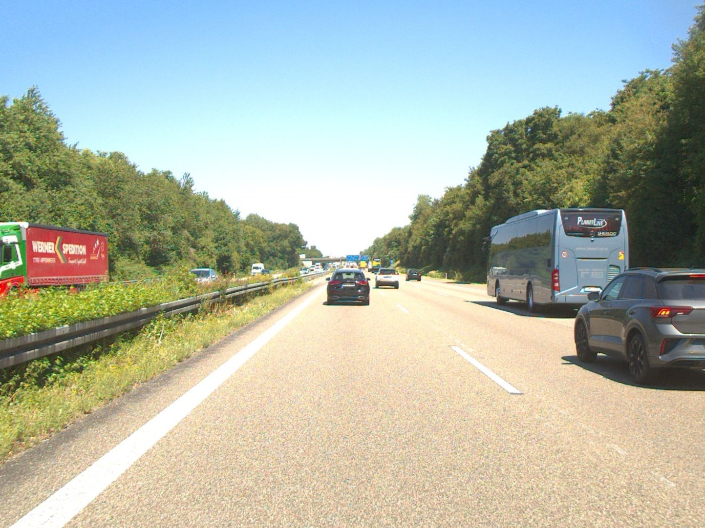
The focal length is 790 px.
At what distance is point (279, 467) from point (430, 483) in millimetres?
1216

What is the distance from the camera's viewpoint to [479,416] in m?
8.31

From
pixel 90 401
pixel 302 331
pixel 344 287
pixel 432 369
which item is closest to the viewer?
pixel 90 401

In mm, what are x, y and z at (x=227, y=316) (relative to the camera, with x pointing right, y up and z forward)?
(-3500, -1421, 22155)

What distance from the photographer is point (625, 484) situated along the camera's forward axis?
5.66 meters

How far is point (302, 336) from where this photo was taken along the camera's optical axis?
57.6 ft

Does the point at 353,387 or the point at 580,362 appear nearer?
the point at 353,387

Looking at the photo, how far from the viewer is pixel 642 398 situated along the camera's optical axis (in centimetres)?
948

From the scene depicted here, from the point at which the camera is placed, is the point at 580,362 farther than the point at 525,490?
Yes

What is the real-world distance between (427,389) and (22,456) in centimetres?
516

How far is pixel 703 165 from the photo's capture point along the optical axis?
119ft

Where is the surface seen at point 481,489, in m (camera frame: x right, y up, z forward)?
(0.90, -1.50, 5.49)

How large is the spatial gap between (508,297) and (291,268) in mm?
38507

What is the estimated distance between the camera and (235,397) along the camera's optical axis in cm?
934

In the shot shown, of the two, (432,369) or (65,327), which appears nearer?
(65,327)

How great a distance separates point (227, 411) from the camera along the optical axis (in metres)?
8.50

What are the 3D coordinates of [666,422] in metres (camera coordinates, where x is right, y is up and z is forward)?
(3.22, -1.55, 8.03)

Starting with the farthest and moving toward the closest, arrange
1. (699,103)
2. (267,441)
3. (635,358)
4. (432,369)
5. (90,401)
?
(699,103) > (432,369) > (635,358) > (90,401) > (267,441)

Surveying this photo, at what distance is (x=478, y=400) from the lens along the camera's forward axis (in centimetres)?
916

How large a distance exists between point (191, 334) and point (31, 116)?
226 ft

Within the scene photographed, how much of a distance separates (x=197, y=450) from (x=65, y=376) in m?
4.00

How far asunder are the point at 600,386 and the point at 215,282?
639 inches

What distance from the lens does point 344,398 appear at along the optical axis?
9.34 meters
